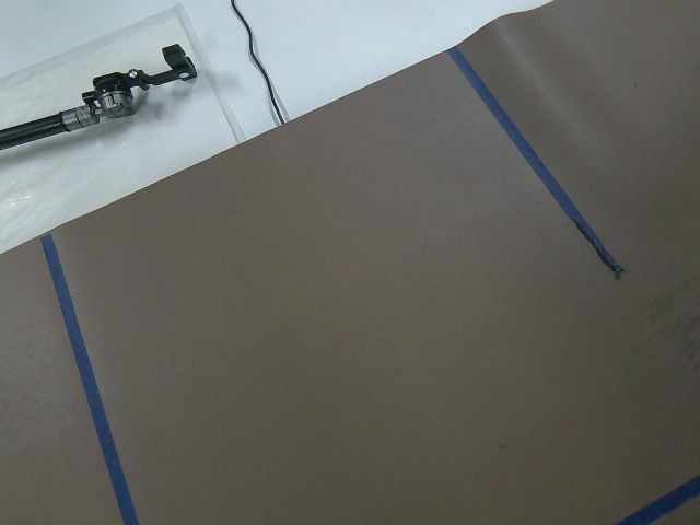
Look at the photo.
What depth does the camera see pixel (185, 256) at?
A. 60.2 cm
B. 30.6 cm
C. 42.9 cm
C

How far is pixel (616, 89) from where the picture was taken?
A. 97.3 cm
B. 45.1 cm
B

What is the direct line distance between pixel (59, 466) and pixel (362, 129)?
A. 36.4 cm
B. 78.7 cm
A

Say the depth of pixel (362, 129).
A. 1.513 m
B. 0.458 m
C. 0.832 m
B

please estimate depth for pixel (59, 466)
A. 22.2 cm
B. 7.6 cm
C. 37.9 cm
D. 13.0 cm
C

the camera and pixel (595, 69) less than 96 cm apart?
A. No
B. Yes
B

